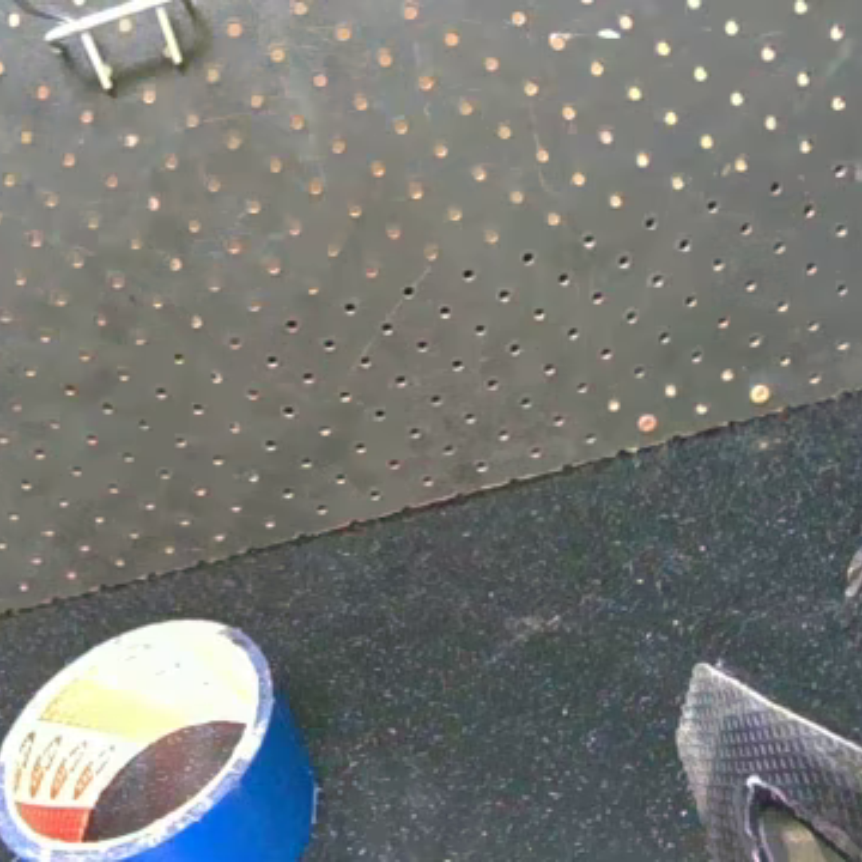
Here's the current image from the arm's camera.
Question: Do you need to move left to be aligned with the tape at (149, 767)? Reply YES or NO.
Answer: YES

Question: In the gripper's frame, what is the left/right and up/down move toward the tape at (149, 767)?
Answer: 6.7 cm left; 17.0 cm down

